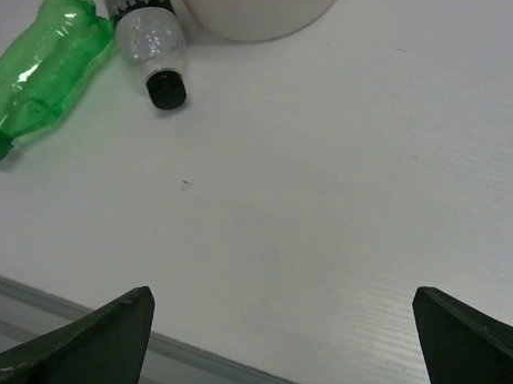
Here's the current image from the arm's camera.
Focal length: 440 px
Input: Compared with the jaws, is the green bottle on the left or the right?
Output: left
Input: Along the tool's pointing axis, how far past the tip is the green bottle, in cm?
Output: 26.0
